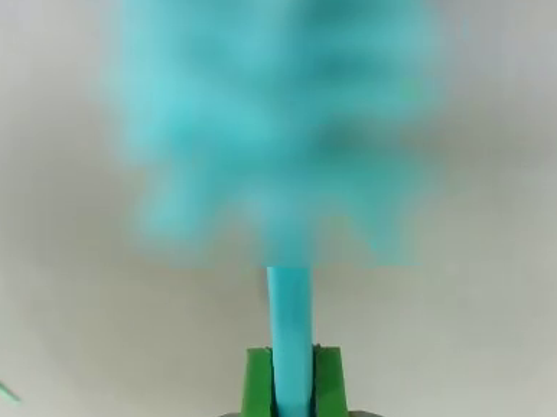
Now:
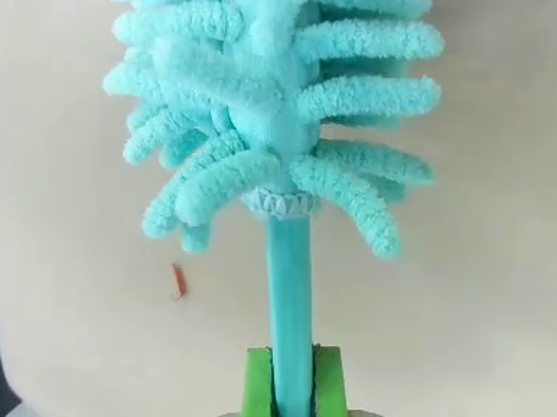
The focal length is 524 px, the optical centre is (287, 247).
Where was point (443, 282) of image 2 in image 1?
[45, 239]
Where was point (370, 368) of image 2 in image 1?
[33, 343]
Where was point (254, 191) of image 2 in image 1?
moved
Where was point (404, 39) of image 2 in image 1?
moved
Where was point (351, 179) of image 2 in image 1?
moved
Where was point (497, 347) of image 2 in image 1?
[119, 293]
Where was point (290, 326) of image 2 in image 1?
moved
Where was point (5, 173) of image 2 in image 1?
out of view
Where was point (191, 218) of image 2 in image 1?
moved
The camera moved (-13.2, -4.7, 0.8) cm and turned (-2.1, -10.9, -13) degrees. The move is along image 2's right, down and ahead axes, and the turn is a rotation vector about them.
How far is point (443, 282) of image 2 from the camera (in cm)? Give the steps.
Match in image 1: (45, 239)
Lens distortion: too large to triangulate
Depth by eye: about 22.8 cm
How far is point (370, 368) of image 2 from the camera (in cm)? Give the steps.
Match in image 1: (33, 343)
Lens distortion: too large to triangulate
Depth by eye: about 26.1 cm
